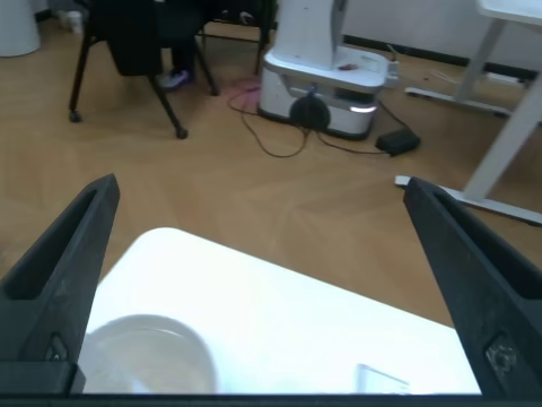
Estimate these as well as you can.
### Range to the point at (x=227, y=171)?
~1.53 m

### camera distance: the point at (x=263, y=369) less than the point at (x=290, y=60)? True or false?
true

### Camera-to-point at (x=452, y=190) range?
~1.60 m

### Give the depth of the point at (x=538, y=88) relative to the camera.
~1.25 m

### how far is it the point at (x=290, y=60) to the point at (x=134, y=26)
~0.75 m

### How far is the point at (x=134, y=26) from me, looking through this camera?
~1.27 m

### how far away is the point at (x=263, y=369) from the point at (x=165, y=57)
~2.38 m

